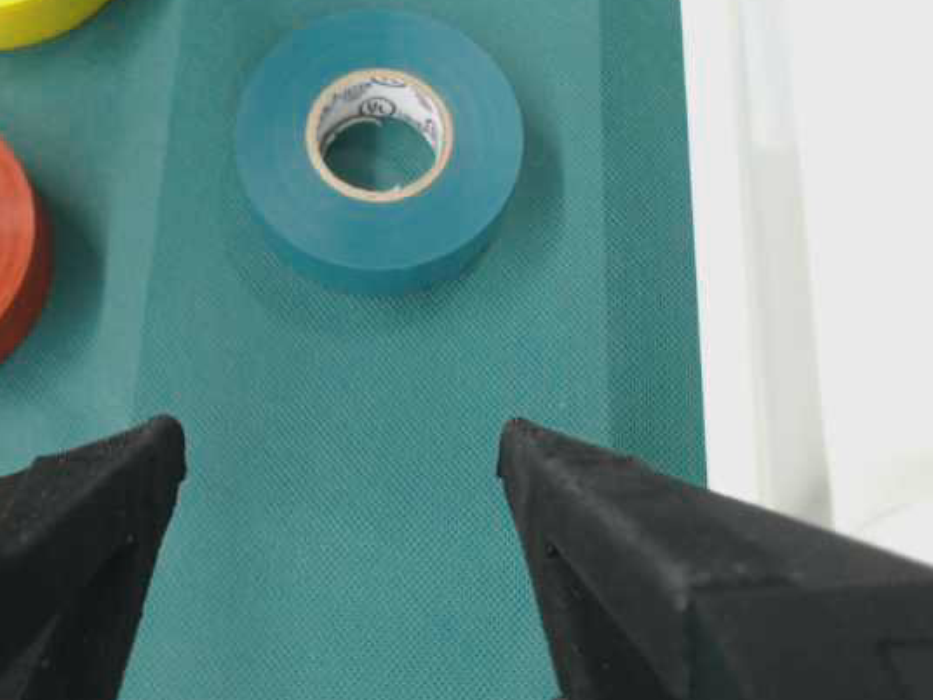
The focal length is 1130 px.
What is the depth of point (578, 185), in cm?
29.8
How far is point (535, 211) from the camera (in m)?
0.296
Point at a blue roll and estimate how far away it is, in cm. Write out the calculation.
Location: (354, 68)
Edge pixels: (237, 152), (521, 152)
Size in the image = 521 - 237 = 284 px
Physical size ~ 7.0 cm
Distance from the camera = focal length * physical size / size in the image = 1130 * 7.0 / 284 = 27.9 cm
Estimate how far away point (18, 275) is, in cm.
27.1
